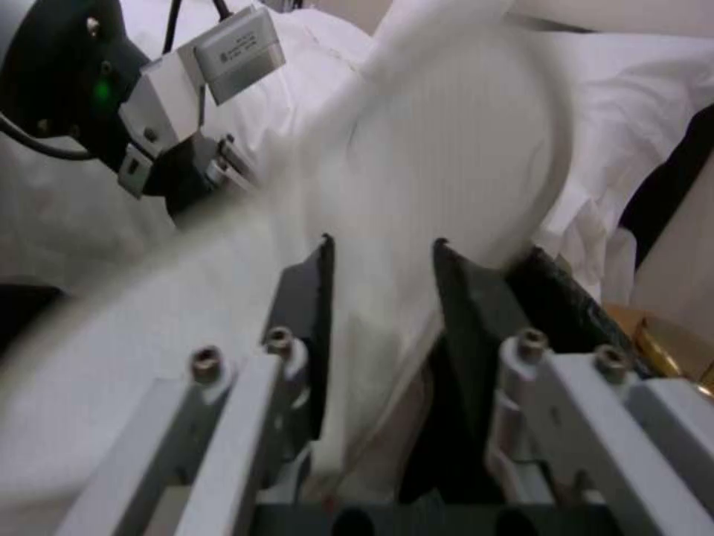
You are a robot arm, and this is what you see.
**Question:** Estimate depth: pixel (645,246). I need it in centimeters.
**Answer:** 85.3 centimeters

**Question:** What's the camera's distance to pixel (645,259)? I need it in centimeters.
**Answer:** 86.7 centimeters

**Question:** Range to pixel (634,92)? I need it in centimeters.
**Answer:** 74.9 centimeters

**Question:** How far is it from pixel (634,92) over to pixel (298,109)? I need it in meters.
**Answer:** 0.734 meters

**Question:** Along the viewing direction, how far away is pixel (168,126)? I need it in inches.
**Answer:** 7.0 inches

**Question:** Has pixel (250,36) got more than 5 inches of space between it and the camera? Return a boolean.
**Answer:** True

